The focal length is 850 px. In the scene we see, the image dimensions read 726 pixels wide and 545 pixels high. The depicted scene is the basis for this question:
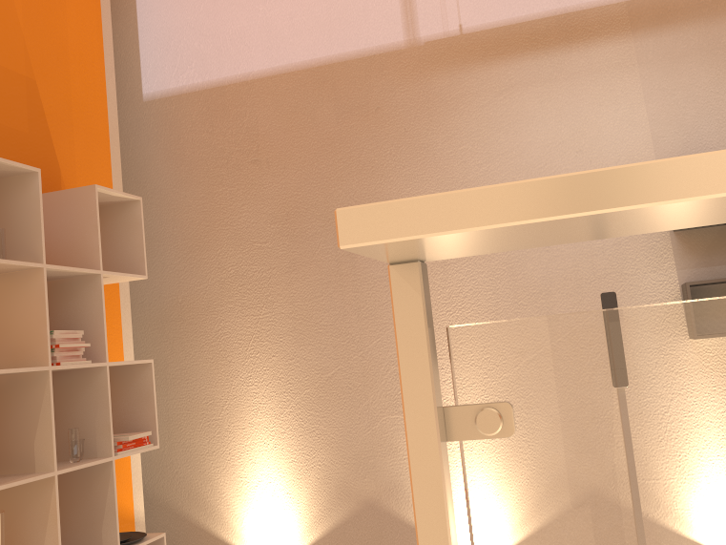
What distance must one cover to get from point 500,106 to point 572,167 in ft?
1.65

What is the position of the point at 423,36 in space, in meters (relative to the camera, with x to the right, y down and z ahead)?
(0.33, -1.30, 4.62)

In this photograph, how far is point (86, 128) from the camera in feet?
14.5

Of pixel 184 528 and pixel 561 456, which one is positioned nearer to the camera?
pixel 561 456

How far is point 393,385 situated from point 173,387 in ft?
4.31

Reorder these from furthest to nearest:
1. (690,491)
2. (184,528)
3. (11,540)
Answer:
(184,528) > (11,540) > (690,491)

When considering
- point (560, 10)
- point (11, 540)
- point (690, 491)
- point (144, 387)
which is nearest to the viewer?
point (690, 491)

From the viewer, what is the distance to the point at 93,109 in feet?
14.8

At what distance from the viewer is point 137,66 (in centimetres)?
511

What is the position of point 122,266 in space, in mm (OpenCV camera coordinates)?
(-1165, -28, 4079)

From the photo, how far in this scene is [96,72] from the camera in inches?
180

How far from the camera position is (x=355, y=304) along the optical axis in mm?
4629

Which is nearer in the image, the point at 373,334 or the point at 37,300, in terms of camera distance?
the point at 37,300

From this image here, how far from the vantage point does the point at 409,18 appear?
15.2 ft

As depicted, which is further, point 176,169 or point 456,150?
point 176,169

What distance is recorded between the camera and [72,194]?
3.74 metres

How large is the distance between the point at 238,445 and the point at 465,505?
4.25 ft

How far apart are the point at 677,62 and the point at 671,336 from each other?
3924 millimetres

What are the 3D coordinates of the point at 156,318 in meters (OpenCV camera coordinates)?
(-1.21, 0.27, 4.96)

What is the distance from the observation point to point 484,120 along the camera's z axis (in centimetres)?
450

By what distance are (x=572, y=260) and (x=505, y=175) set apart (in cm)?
56

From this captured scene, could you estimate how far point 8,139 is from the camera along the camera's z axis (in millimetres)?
3793

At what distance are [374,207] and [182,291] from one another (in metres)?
4.45
